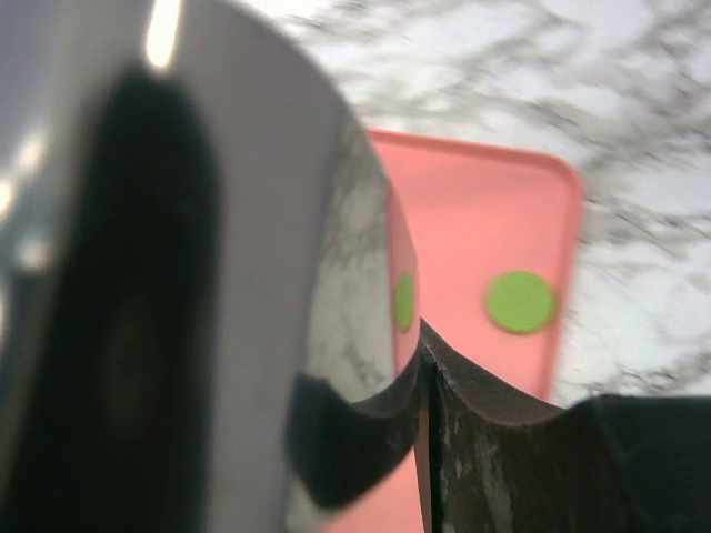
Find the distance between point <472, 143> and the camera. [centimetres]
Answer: 34.9 cm.
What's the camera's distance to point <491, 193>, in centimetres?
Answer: 33.8 cm.
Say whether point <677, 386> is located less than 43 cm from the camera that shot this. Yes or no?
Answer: Yes.
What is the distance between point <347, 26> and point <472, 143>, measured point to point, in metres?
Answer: 0.195 m.
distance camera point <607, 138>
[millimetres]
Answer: 340 mm.
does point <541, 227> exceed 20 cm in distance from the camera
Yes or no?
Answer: Yes.
